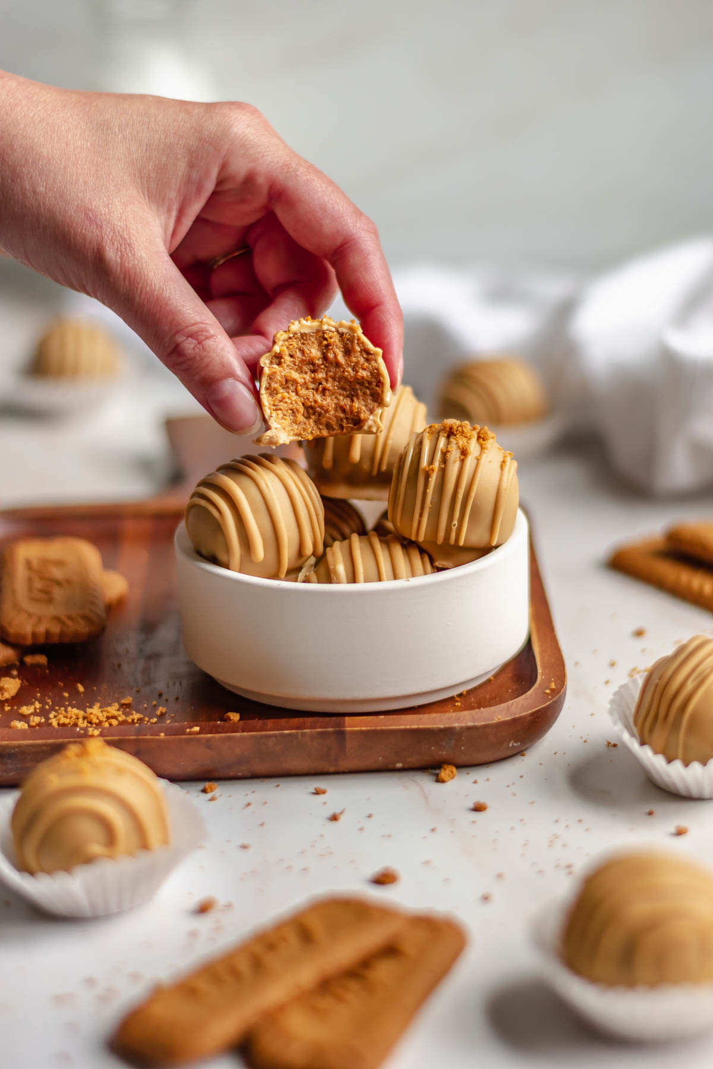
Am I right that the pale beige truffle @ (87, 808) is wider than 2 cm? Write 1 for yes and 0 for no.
1
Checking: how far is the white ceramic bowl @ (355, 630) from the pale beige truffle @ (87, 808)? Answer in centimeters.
approx. 9.9 cm
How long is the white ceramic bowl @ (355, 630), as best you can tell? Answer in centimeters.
approx. 9.9 cm
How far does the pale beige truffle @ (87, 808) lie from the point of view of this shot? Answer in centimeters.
approx. 42.7 cm
